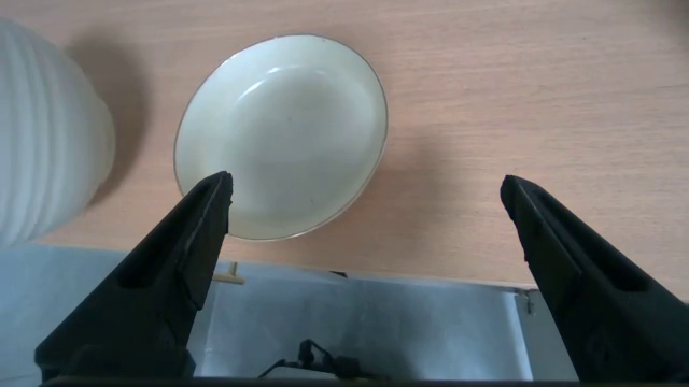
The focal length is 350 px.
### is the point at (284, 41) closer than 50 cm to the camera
Yes

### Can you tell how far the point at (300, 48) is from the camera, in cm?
26.2 cm

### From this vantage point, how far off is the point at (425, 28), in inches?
10.6 in

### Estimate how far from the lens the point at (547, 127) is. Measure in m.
0.220 m

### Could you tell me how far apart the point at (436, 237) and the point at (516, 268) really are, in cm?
4.6 cm

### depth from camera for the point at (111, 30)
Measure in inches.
14.1 in

